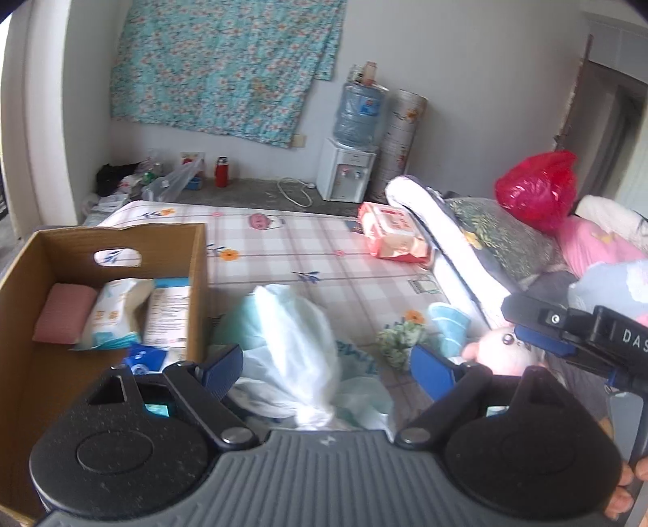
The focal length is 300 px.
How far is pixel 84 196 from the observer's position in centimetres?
125.5

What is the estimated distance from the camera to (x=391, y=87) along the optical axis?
1647mm

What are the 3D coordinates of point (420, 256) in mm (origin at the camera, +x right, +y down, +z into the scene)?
(190, -40, 598)

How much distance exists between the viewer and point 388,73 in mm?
1584

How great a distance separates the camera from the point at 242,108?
1.60 meters

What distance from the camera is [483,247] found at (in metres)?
0.56

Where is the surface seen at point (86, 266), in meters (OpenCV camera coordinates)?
(-0.372, -0.014, 0.362)

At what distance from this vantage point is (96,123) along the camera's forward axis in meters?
1.20

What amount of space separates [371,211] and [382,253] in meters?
0.13

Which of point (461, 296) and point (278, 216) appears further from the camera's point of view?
point (278, 216)

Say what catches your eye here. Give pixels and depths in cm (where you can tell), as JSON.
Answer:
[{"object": "plaid bedsheet", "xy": [292, 243], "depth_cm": 59.9}, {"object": "pink sponge block", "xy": [65, 312]}, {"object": "crumpled white-green plastic bag", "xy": [292, 345], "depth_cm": 27.2}]

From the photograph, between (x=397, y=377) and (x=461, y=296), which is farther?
(x=461, y=296)

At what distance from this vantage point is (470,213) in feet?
2.18

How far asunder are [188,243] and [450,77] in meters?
2.09

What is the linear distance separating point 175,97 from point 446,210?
5.466ft

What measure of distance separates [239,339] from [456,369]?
0.23 m

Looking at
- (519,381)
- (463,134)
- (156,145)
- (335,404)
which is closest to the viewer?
(519,381)

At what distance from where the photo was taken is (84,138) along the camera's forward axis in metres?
1.12
